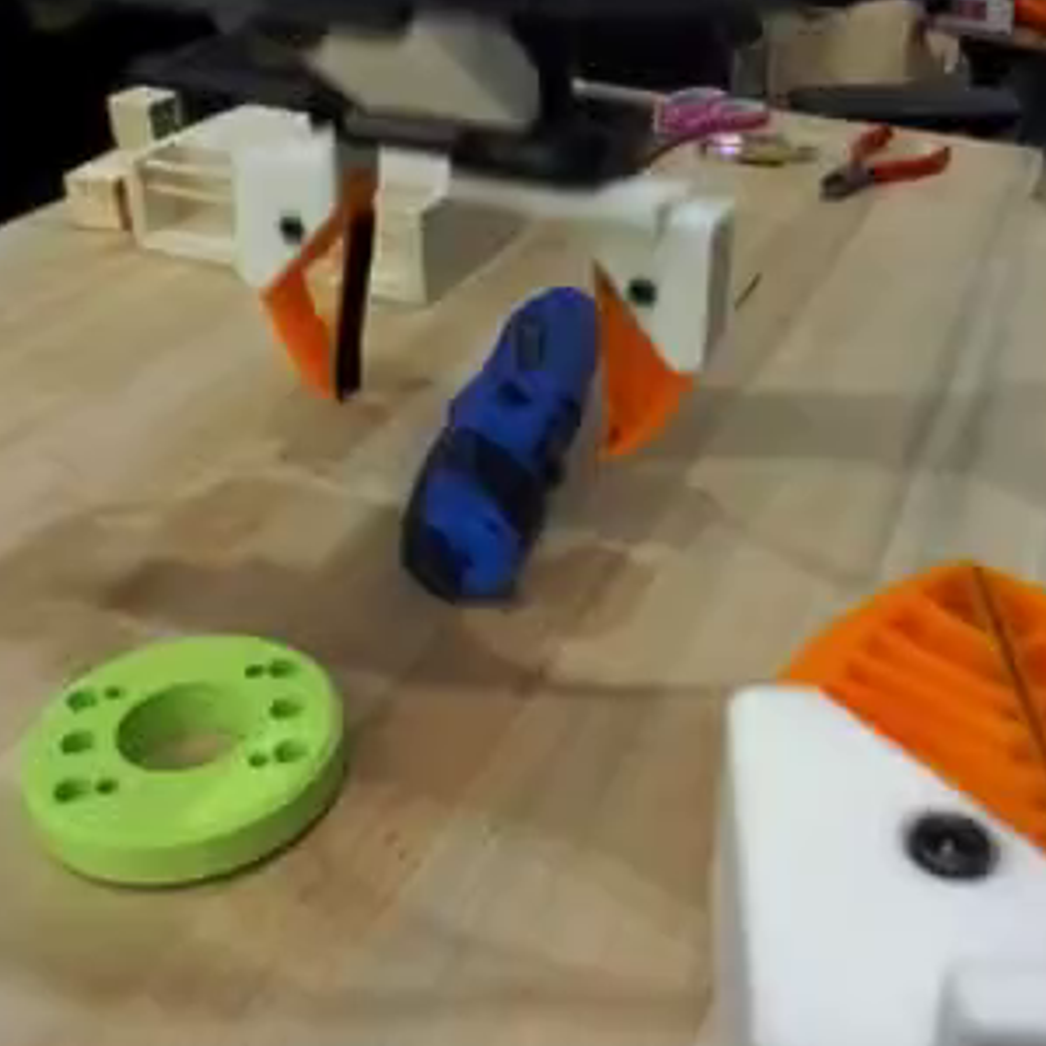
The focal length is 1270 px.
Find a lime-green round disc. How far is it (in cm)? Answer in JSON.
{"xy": [183, 746], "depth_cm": 38.5}
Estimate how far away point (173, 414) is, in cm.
55.9
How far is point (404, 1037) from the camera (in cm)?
31.1
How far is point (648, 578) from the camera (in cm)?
47.1
